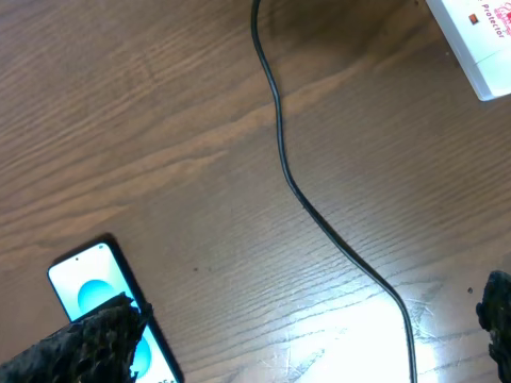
(1) fingertips—the phone distance?
(a) 57.0 centimeters
(b) 111.1 centimeters
(c) 29.2 centimeters
(d) 15.0 centimeters
Solution: (c)
